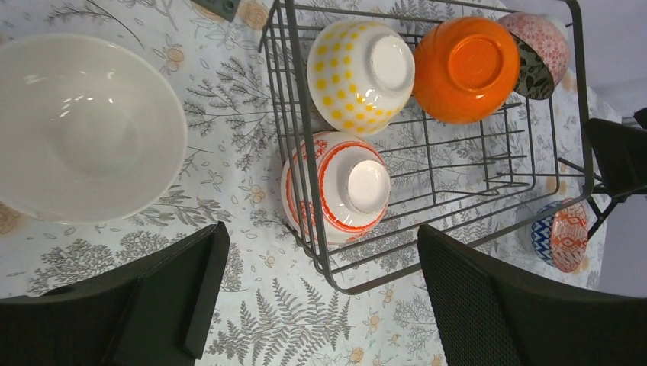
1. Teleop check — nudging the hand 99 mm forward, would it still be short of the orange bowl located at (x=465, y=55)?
Yes.
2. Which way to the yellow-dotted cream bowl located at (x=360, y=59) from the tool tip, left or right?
Right.
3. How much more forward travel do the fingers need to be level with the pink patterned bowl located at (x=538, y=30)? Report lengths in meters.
0.267 m.
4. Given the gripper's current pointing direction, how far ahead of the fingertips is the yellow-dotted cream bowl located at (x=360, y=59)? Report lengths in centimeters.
19.2 cm.
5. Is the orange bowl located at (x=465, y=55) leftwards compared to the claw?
No.
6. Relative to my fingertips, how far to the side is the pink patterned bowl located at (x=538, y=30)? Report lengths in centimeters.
Right: 22.9 cm.
